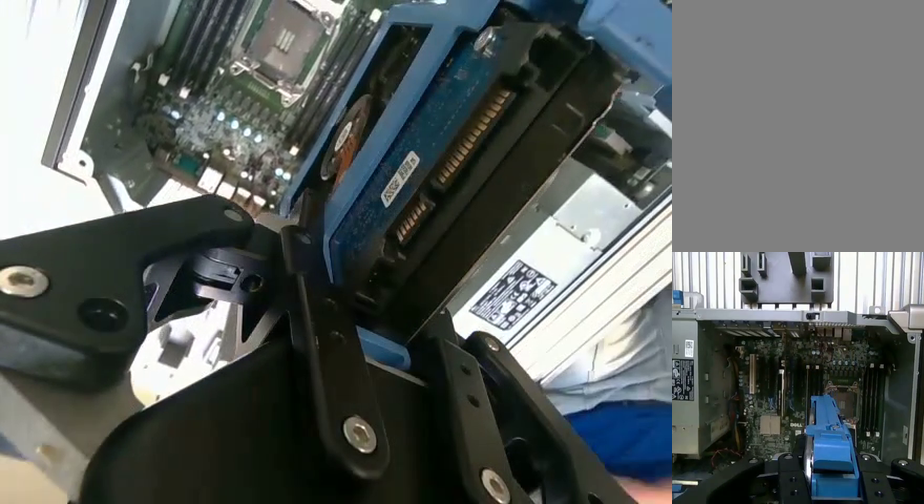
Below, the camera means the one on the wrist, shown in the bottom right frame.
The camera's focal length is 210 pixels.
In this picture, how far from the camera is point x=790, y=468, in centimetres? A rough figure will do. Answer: 9 centimetres
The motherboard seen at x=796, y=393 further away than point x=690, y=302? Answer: yes
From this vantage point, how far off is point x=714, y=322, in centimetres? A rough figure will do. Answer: 33 centimetres
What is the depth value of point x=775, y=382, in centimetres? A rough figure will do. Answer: 46 centimetres
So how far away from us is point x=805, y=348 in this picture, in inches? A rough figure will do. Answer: 18 inches
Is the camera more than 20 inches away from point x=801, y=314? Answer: no
